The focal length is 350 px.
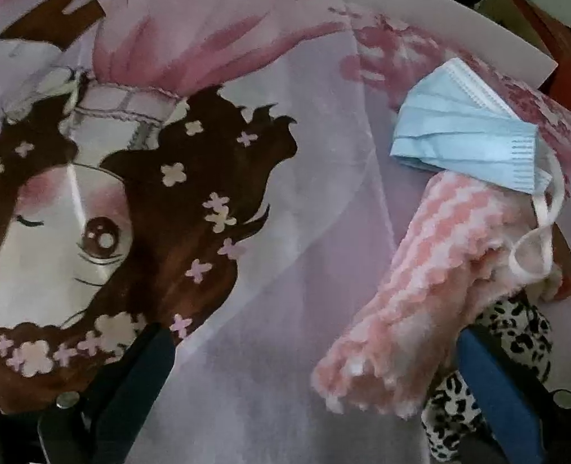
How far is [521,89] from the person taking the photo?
0.28 metres

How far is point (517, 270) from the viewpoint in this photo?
11.0cm

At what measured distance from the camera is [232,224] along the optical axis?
0.498ft

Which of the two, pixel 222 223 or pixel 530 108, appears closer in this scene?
pixel 222 223

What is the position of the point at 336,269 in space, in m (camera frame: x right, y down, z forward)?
(0.022, 0.017, 0.151)

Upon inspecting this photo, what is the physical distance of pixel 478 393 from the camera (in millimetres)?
84

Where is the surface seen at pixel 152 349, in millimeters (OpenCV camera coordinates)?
(-41, 36, 96)

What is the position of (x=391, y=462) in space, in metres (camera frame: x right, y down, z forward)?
(0.042, 0.096, 0.116)

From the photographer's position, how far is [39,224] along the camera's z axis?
0.431 ft

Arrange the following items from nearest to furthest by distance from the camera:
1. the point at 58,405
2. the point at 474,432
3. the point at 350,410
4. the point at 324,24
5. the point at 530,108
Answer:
the point at 58,405 < the point at 474,432 < the point at 350,410 < the point at 324,24 < the point at 530,108

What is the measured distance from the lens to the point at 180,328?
0.13 metres

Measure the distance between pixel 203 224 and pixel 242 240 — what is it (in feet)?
0.06

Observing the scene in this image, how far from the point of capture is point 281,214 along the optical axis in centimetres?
15.8

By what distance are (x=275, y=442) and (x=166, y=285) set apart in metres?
0.08

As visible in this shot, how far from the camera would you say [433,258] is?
0.12 m

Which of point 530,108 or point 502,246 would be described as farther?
point 530,108

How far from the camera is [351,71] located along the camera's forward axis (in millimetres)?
219

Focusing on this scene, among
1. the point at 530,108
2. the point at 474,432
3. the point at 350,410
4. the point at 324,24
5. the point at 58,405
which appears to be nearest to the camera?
the point at 58,405

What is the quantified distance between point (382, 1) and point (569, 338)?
1.122ft

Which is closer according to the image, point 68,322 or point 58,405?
point 58,405

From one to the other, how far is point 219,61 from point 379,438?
0.734ft

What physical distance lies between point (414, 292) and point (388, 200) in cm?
7.5

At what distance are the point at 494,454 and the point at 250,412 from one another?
0.09 metres
